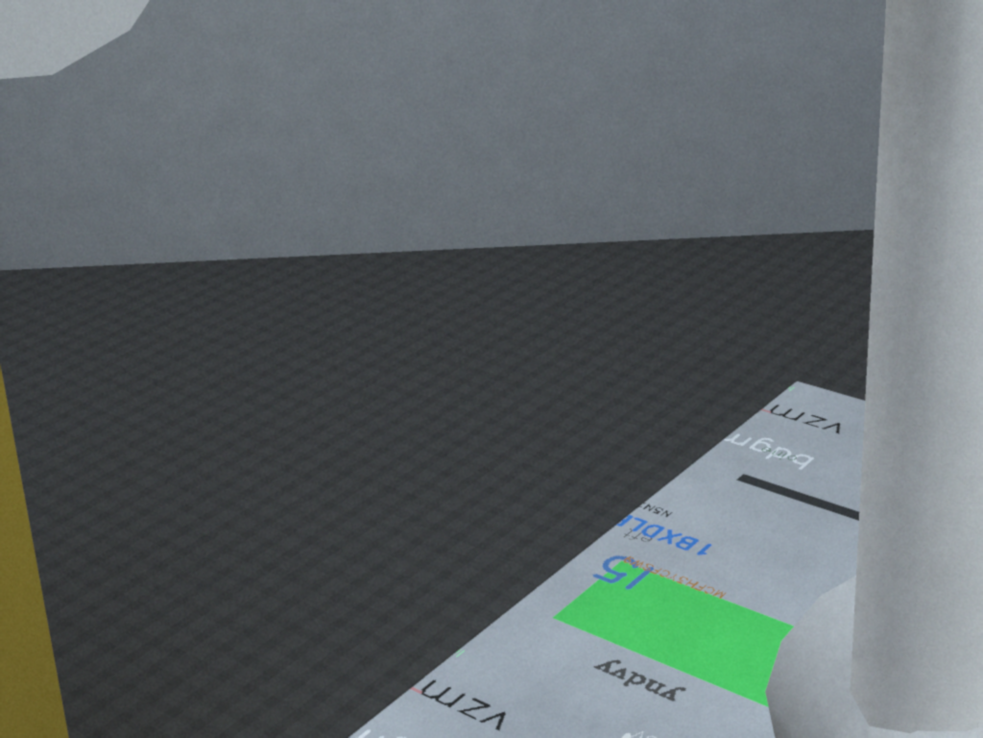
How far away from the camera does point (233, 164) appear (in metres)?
3.152

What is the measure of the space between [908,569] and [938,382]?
55 millimetres

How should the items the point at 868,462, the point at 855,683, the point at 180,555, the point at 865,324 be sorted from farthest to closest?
the point at 865,324 > the point at 180,555 > the point at 855,683 > the point at 868,462

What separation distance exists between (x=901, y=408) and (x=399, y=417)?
88.80 inches

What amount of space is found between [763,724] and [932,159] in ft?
1.403

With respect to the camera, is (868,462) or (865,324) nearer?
(868,462)

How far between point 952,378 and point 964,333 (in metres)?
0.012

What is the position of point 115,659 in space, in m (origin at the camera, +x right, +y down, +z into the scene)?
(-0.473, 0.366, 2.095)

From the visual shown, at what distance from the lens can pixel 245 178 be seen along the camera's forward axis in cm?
316.5

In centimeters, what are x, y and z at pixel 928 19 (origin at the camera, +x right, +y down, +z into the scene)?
(9.4, -7.5, 35.7)

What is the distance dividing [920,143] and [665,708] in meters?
0.436

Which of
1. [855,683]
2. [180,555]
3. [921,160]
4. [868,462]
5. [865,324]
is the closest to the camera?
[921,160]

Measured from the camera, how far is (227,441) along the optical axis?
2.590 m

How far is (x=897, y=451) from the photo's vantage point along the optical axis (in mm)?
407

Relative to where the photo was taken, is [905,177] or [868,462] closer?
[905,177]

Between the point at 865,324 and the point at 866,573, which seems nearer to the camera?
the point at 866,573

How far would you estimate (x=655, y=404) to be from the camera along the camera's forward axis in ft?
8.716

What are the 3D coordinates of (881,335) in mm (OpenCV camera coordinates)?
(95, -8, 403)

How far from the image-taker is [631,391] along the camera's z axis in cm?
269.7

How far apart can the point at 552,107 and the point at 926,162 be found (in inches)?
110.11

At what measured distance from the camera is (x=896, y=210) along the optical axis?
0.384 metres

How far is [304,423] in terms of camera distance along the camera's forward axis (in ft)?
8.645

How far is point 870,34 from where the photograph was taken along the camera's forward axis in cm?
309.7
